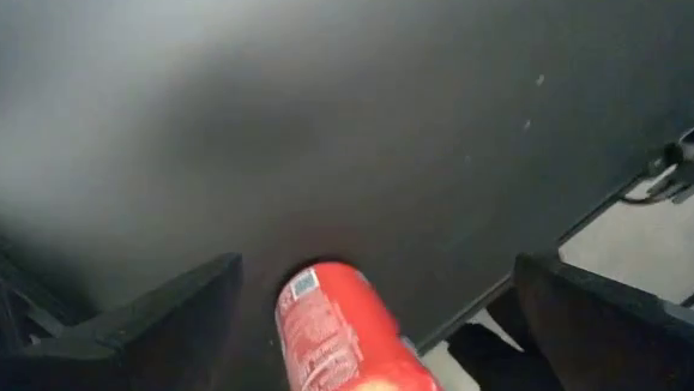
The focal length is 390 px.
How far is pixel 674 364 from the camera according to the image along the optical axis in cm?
6.1

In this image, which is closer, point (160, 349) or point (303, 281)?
point (160, 349)

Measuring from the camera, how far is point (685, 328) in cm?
6.4

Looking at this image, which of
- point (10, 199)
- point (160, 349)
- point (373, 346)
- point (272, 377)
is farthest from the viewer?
point (272, 377)

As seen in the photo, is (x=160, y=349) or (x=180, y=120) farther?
(x=180, y=120)

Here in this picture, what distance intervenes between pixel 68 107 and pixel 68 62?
0.85 inches

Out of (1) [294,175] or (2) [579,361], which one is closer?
(2) [579,361]

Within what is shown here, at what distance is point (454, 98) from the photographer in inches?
9.77

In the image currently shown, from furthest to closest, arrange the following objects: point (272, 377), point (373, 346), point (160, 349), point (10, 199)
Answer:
point (272, 377), point (10, 199), point (373, 346), point (160, 349)

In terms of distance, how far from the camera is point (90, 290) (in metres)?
0.222

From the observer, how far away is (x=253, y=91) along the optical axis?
0.214 metres

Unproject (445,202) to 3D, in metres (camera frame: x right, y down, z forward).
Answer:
(0.068, 0.005, 0.270)

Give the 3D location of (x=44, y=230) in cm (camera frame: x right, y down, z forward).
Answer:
(-16.4, 1.9, 20.6)

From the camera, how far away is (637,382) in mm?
68

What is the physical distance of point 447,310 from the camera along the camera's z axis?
0.302m

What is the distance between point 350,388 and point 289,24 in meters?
0.180

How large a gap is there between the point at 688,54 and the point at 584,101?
0.298 feet

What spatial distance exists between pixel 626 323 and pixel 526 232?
0.244 m

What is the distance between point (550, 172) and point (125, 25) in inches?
11.18

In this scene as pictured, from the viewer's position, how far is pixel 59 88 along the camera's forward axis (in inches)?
7.45

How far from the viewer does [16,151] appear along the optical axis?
0.192m

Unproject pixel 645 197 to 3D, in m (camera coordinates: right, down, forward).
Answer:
(0.239, 0.002, 0.311)

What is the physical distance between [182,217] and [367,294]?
11.6cm
